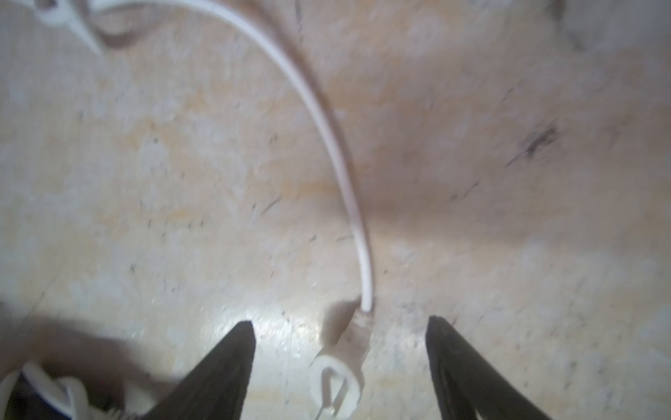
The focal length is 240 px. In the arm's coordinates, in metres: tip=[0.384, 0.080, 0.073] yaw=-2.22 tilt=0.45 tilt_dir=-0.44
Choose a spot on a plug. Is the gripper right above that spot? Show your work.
Plug: at (334, 373)
Where the gripper would land: (348, 285)
Gap right in the picture ≈ -0.008 m
Gap up in the picture ≈ -0.045 m
Picture right, in the arm's axes = (cos(yaw), sin(yaw)) = (cos(-2.22), sin(-2.22)) = (-0.605, -0.797)
Picture up, in the arm's axes = (-sin(yaw), cos(yaw)) = (0.797, -0.605)
Move = gap right × picture right + gap up × picture up = -0.008 × (-0.605, -0.797) + (-0.045) × (0.797, -0.605) = (-0.031, 0.034) m
Target = tip + move = (0.384, 0.080) + (-0.031, 0.034) = (0.353, 0.114) m
Distance to move = √((-0.031)² + 0.034²) = 0.046 m
Lined up (within 0.02 m)? 0.046 ≥ 0.02, so no
